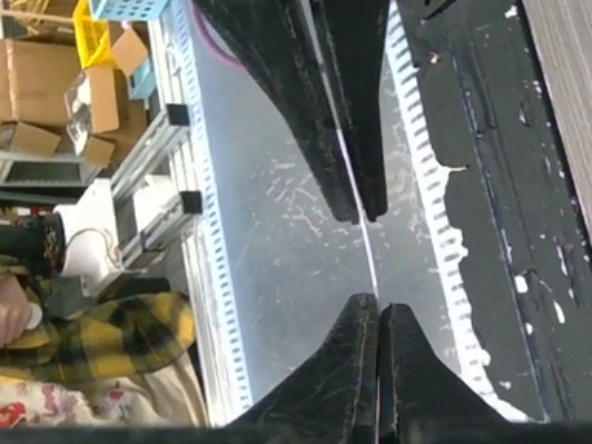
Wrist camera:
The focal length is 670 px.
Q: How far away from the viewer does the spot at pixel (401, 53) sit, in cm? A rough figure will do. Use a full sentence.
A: From the lens, the spot at pixel (401, 53) is about 52 cm away.
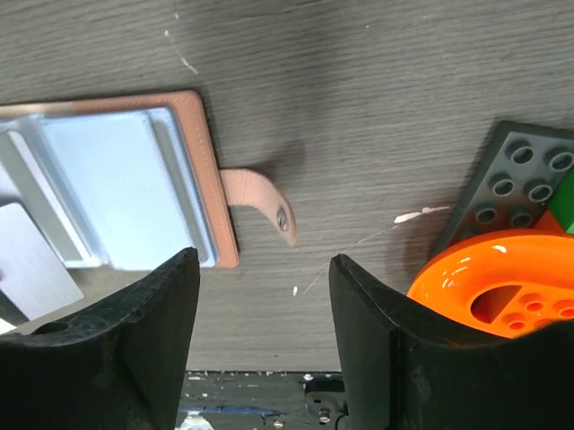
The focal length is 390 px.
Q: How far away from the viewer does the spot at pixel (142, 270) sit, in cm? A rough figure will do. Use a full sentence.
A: From the lens, the spot at pixel (142, 270) is about 24 cm away.
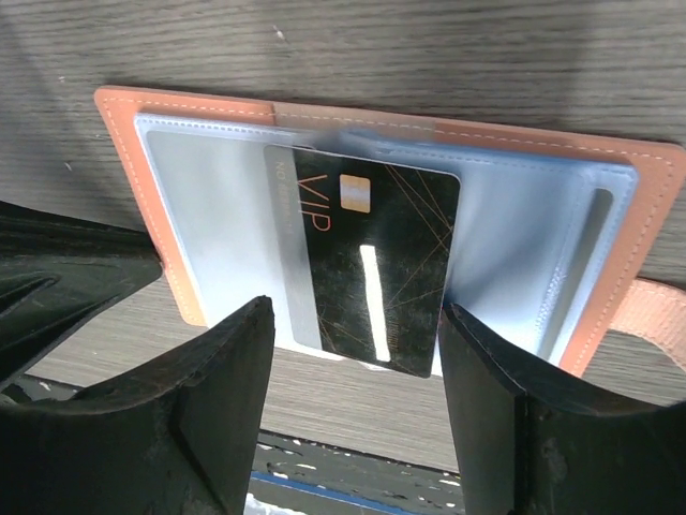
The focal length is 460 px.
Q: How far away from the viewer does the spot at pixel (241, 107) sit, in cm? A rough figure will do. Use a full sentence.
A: From the lens, the spot at pixel (241, 107) is about 13 cm away.
